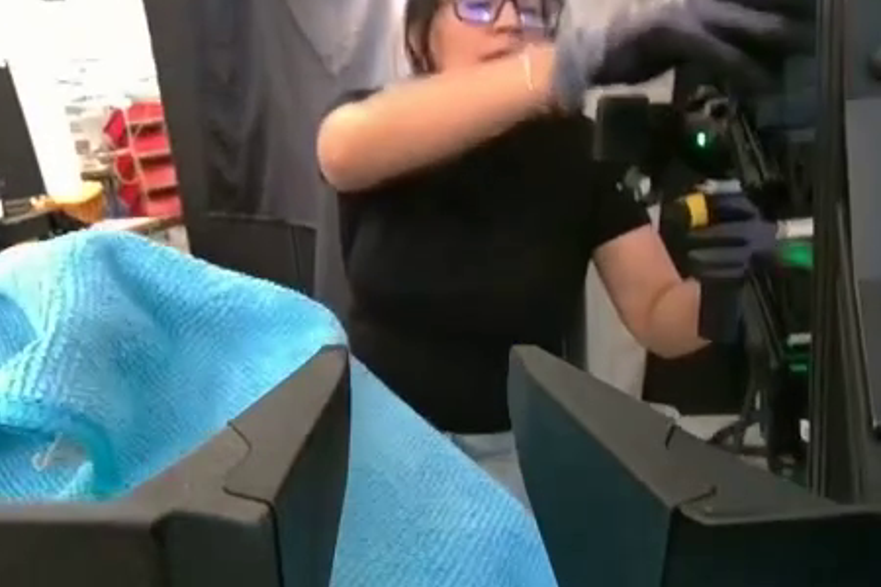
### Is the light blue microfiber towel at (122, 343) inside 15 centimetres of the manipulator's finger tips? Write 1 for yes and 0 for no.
1

